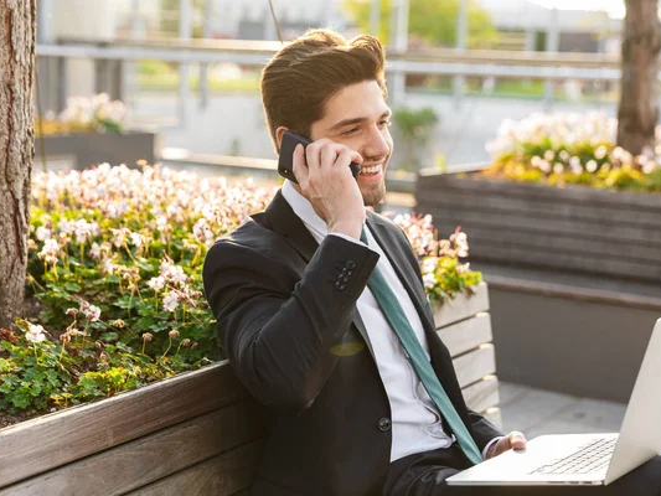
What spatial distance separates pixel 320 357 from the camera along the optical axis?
220 centimetres

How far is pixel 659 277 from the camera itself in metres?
5.85

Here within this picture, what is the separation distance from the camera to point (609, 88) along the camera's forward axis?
25.6 feet

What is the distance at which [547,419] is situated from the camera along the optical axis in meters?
5.02

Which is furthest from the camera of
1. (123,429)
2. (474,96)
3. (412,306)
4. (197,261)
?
(474,96)

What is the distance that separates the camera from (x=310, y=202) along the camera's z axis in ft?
8.40

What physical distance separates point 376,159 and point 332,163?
20 centimetres

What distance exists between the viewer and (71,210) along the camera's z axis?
4025 mm

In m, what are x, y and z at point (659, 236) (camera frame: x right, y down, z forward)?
(1.66, -0.06, 5.85)

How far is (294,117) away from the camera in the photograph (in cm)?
260

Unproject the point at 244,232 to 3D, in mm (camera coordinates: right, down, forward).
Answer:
(-189, -34, 2562)

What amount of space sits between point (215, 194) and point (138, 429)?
1658mm

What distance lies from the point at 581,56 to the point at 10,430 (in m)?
6.75

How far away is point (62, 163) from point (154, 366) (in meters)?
6.15

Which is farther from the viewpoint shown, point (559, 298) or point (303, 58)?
point (559, 298)

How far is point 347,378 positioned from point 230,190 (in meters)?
1.54

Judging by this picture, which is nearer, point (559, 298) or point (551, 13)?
point (559, 298)

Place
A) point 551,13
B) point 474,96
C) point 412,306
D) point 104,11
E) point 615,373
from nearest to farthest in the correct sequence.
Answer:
point 412,306
point 615,373
point 474,96
point 104,11
point 551,13

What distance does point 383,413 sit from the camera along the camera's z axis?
2.40 metres

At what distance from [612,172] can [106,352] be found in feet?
13.5

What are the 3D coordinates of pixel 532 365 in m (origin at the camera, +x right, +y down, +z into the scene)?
(0.97, 0.56, 5.54)

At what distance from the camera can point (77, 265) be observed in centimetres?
329

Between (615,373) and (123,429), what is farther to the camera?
(615,373)
